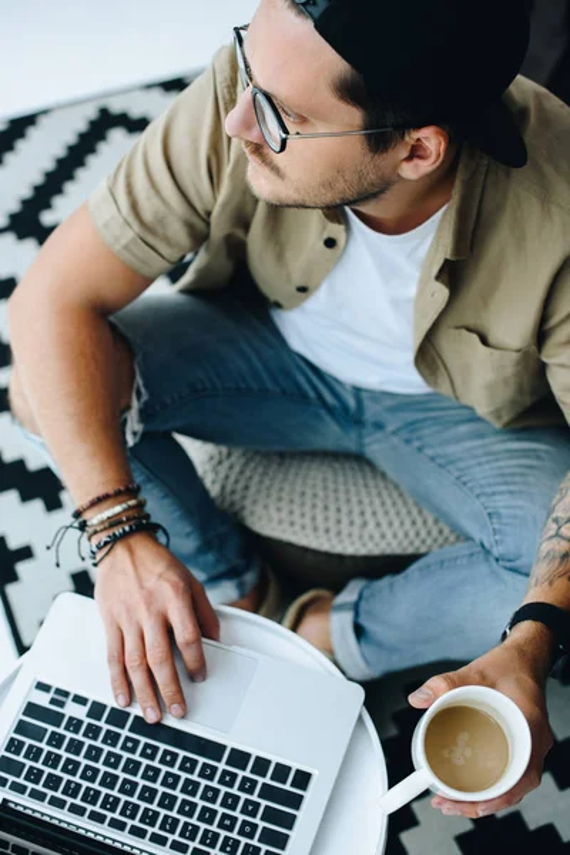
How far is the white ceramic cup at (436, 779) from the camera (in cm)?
80.3
